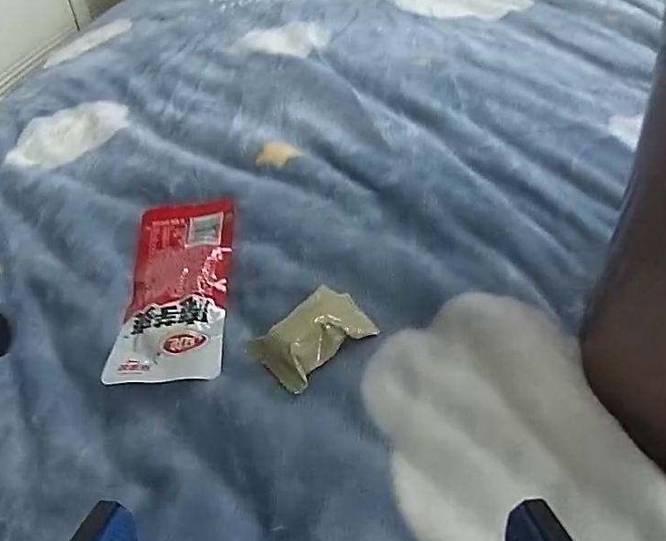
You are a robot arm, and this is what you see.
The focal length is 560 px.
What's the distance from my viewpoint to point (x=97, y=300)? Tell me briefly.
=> About 318 millimeters from the camera.
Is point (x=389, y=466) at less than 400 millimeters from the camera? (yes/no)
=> yes
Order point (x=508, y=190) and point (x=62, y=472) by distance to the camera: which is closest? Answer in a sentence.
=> The closer one is point (x=62, y=472).
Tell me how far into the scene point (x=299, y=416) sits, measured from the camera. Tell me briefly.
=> 244 millimeters, roughly.
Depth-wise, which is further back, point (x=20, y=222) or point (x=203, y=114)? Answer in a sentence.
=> Point (x=203, y=114) is farther.
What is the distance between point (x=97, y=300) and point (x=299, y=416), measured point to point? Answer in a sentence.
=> I'd say 155 millimeters.
